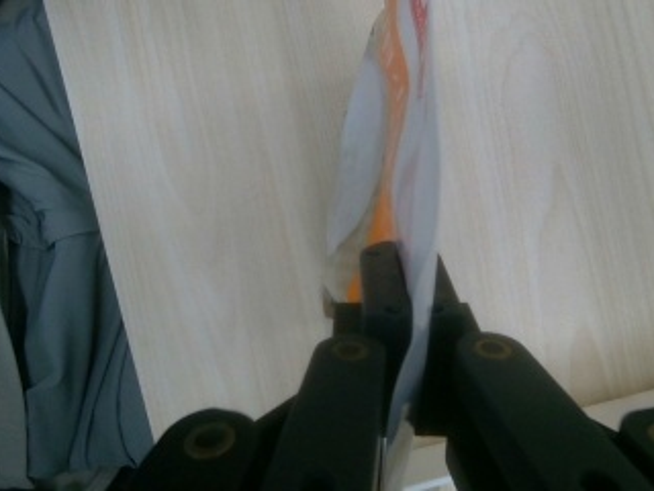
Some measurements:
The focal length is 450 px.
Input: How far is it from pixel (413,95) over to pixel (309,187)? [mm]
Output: 161 mm.
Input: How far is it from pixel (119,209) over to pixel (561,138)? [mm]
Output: 253 mm.
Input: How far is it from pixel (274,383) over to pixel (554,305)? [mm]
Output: 164 mm.
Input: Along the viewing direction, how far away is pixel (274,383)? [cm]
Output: 26.2 cm.
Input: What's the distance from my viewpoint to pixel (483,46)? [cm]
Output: 23.0 cm.
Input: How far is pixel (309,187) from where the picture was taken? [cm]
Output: 25.1 cm.
